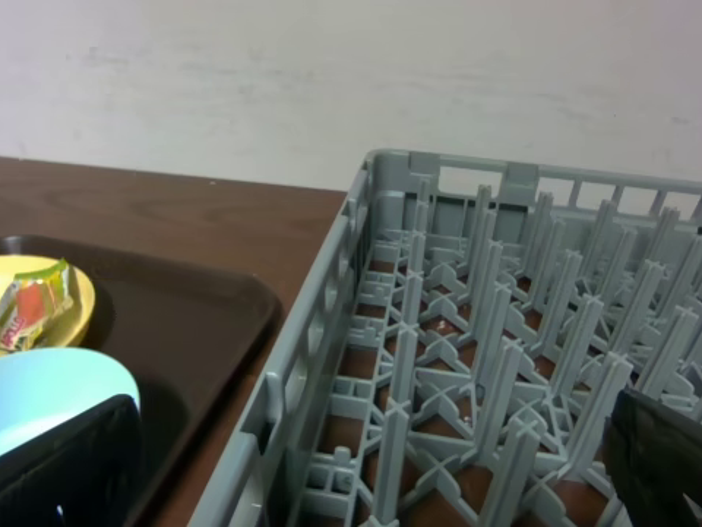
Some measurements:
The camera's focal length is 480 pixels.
Would you say the point at column 141, row 325 lies more than 0.9 m from where the camera is? (yes/no)
No.
How far into the scene is the point at column 512, row 91, counting from the camera?
The z-distance from the camera to the point at column 512, row 91 is 0.529 m.
Which object lies further away from the lens, the point at column 0, row 161 or the point at column 218, row 242?
Out of the point at column 0, row 161 and the point at column 218, row 242, the one further from the camera is the point at column 0, row 161.
i need the depth for the point at column 100, row 385
The point at column 100, row 385 has a depth from the camera of 0.271 m.
Q: distance between the point at column 182, row 431 and the point at column 0, row 161?
A string stretched from the point at column 182, row 431 to the point at column 0, row 161 would measure 0.581 m.
closer one? the point at column 636, row 470 / the point at column 182, row 431
Between the point at column 636, row 470 and the point at column 182, row 431, the one that comes first in depth is the point at column 636, row 470.
How much is the distance from the point at column 218, row 242 to the point at column 512, row 91?
Measured point to point, the point at column 218, row 242 and the point at column 512, row 91 are 0.365 m apart.
Please determine how far apart the point at column 100, row 385 and the point at column 141, row 325 are.
Going straight from the point at column 100, row 385 to the point at column 141, row 325 covers 0.107 m.
